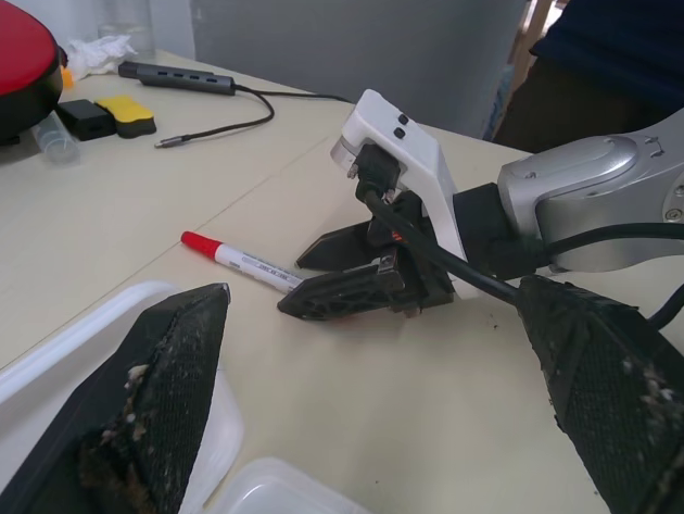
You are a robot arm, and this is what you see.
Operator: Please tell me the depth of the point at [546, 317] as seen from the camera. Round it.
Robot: Its depth is about 9 centimeters.
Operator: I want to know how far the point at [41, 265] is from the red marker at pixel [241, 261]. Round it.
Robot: Approximately 13 centimeters.
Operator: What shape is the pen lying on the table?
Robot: It is a long, slim cylinder.
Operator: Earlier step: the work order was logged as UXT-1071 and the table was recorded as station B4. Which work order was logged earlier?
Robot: The work order logged earlier was UXT-1071.
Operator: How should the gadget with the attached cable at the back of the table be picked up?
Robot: Lift it by its rigid body rather than pulling on the cable, so the connection isn't strained.
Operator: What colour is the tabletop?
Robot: The tabletop is a pale cream colour.
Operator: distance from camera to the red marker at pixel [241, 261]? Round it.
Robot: The camera is 28 centimeters from the red marker at pixel [241, 261].
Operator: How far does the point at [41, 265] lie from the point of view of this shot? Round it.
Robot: Maybe 27 centimeters.
